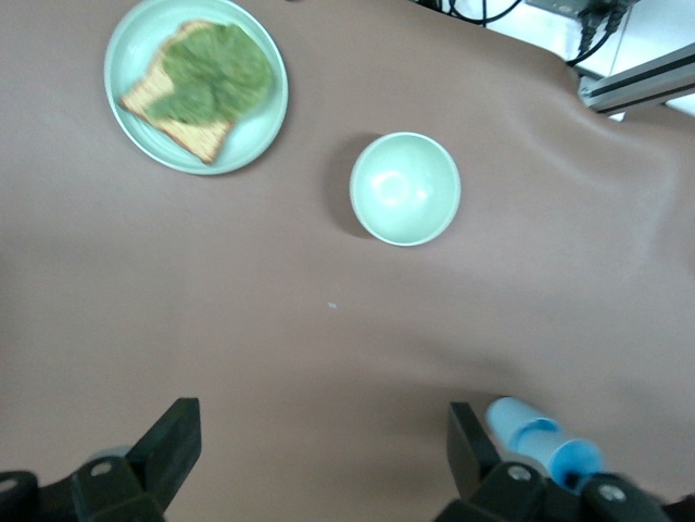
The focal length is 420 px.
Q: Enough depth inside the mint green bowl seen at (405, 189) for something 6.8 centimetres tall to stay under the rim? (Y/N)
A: N
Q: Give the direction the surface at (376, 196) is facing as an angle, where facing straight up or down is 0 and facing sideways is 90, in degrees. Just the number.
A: 12
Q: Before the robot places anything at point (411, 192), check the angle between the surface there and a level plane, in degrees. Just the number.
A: 10
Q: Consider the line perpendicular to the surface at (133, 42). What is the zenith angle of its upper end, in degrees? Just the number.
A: 14
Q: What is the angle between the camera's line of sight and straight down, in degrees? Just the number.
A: 12
